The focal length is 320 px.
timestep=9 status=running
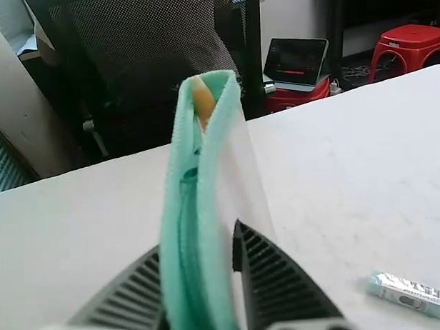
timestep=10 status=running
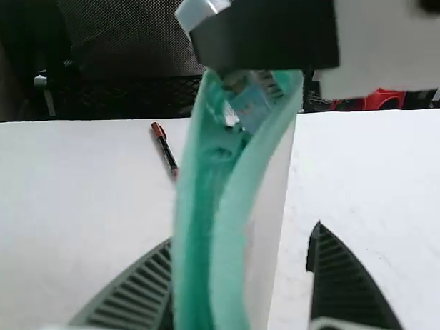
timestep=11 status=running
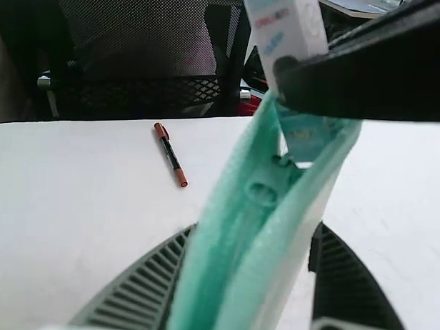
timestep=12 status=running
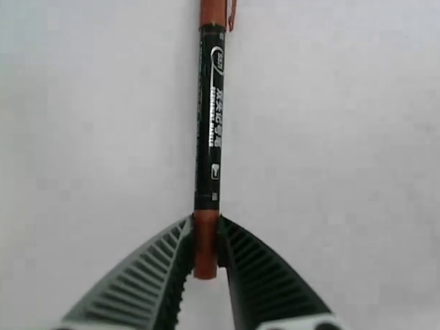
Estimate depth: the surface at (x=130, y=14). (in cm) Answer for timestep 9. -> Approx. 65.6 centimetres.
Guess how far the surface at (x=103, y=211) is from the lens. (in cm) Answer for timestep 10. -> Approx. 35.1 centimetres.
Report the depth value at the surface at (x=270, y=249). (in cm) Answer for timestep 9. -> Approx. 11.3 centimetres.
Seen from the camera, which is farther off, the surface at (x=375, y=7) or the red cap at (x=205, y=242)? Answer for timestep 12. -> The surface at (x=375, y=7).
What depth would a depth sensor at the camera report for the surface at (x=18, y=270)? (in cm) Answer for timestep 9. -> Approx. 35.5 centimetres.
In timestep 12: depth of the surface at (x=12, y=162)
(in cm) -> Approx. 20.6 centimetres.
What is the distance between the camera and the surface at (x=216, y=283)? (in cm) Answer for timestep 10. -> Approx. 8.5 centimetres.
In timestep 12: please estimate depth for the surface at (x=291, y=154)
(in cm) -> Approx. 17.4 centimetres.
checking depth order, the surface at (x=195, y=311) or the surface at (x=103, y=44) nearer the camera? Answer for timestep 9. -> The surface at (x=195, y=311).
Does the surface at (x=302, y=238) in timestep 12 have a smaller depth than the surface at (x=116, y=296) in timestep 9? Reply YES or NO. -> NO.
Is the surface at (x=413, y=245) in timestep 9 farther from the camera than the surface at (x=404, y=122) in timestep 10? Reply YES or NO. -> NO.
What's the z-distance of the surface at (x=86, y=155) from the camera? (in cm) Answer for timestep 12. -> Approx. 19.6 centimetres.
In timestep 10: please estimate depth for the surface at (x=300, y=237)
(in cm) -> Approx. 34.5 centimetres.
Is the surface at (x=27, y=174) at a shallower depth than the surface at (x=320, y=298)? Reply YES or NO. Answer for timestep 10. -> NO.
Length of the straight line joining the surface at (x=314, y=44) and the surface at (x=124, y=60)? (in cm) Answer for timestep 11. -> Approx. 73.0 centimetres.
